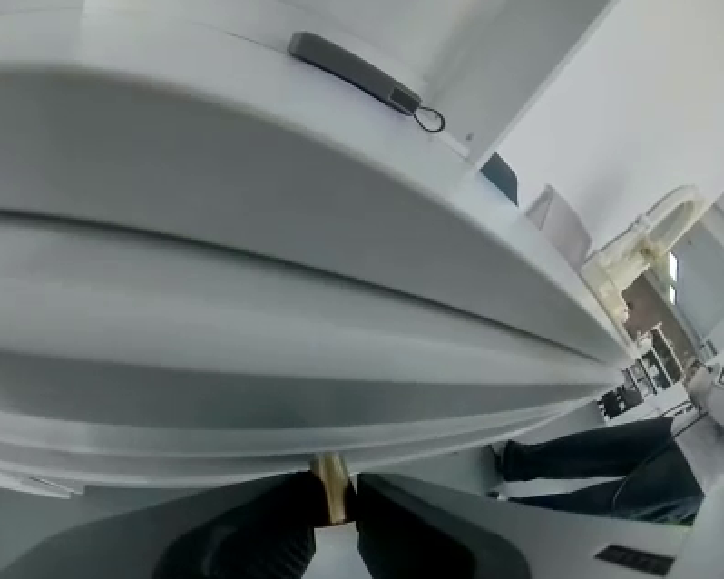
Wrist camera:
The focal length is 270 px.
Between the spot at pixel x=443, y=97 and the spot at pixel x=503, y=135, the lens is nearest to the spot at pixel x=503, y=135.
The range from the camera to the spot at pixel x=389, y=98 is 300 mm.
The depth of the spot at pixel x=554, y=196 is 839 mm.
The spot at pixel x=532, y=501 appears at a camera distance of 826 mm.
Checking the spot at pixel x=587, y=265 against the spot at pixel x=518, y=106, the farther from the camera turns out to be the spot at pixel x=587, y=265.
